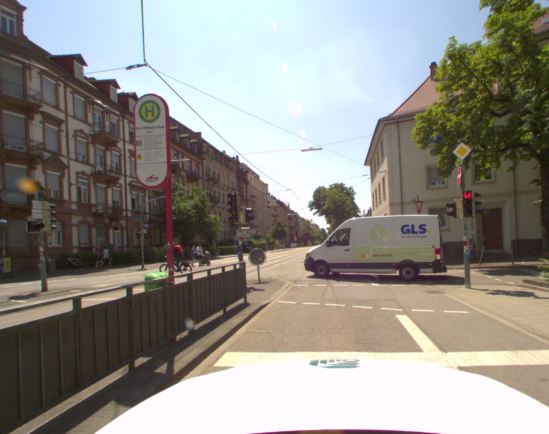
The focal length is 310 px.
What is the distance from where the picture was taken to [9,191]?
24604 mm

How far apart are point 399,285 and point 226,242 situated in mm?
52858

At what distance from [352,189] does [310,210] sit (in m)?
9.69

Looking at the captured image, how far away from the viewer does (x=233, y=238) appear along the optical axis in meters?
63.1

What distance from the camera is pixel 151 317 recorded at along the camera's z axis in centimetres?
417

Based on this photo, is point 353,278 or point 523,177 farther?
point 523,177

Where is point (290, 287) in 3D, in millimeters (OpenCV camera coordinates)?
(626, 2419, 10691)

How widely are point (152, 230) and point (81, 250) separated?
10.3 metres

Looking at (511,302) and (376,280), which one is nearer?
(511,302)

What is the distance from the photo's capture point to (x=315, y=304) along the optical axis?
7.46 metres

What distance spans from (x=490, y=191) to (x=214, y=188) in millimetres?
47638

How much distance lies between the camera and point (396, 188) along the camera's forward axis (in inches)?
867

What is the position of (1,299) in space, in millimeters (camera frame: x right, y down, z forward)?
(-8295, 2624, 11228)

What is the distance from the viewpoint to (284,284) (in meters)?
11.1

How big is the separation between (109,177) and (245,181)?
4635cm

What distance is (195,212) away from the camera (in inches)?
1535

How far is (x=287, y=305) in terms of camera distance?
25.2ft

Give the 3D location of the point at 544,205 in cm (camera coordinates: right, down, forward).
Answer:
(1381, -66, 1370)

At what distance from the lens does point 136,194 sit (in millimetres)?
37689

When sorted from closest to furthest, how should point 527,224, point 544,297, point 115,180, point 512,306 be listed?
1. point 512,306
2. point 544,297
3. point 527,224
4. point 115,180

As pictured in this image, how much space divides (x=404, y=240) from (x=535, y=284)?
451 cm

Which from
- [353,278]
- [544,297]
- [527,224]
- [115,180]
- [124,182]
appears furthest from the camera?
[124,182]

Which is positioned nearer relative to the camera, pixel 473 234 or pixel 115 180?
pixel 473 234
